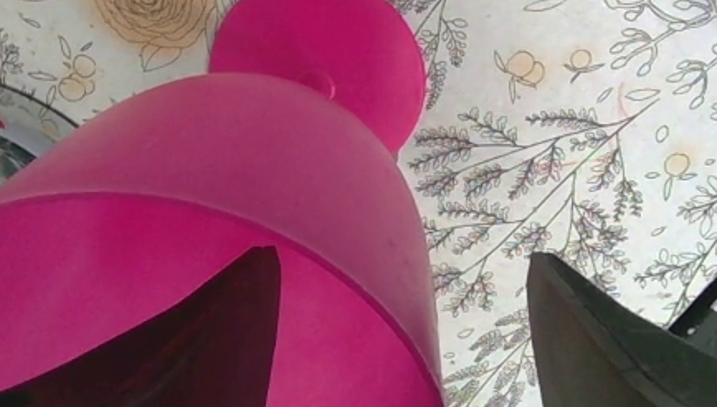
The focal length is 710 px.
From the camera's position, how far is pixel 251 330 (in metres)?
0.124

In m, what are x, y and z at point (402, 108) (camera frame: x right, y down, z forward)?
(0.016, -0.033, 0.247)

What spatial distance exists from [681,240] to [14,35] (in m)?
0.254

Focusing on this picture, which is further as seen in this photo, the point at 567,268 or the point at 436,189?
the point at 436,189

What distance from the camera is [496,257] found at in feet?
0.902

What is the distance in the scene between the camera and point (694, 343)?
0.926 ft

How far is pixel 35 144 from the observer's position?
259 millimetres

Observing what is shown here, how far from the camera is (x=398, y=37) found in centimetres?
23.7

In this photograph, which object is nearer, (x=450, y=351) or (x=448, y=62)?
(x=448, y=62)

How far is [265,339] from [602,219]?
0.170m

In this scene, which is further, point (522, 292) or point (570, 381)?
point (522, 292)

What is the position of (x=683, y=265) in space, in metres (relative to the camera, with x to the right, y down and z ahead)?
(0.127, 0.024, 0.269)

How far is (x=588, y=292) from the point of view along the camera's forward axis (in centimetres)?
11.3

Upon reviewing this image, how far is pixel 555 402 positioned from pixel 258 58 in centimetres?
16.4

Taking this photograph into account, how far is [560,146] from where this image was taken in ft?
0.825

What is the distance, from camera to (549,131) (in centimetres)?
24.9

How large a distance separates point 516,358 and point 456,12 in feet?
0.484

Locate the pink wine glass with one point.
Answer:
[208,197]
